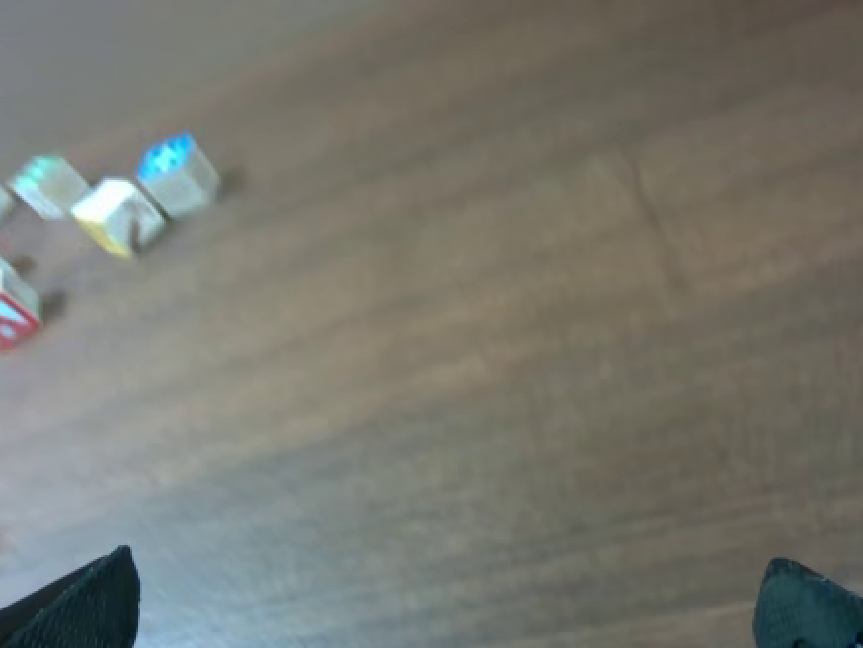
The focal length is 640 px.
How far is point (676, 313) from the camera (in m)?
0.215
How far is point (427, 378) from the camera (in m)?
0.236
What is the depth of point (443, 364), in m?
0.238
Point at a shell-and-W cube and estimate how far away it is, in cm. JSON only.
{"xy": [180, 178], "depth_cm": 36.7}
